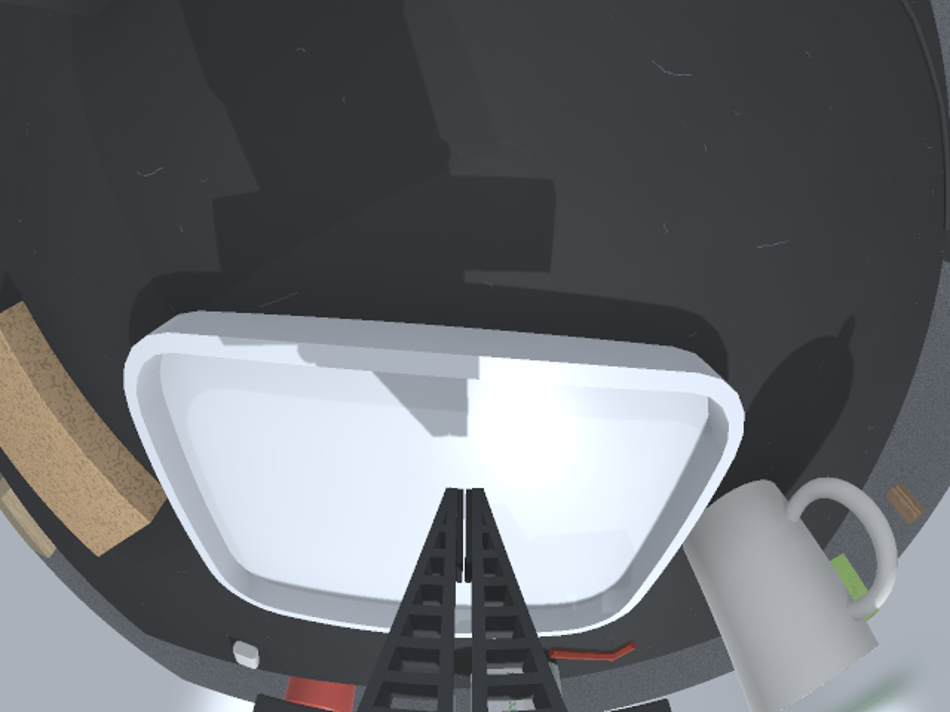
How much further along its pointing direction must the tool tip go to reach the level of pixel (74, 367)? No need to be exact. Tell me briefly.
Roughly 2cm ahead of the tips.
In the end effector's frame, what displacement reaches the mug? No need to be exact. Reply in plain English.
To get to the mug: 13cm to the right, 4cm down and 4cm back.
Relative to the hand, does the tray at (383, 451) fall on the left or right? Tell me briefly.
Easy: left.
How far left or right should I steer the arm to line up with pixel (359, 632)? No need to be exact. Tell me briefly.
8cm to the left.
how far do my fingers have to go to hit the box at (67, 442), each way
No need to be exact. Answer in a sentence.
The move is 20cm to the left, 1cm up and 0cm back.
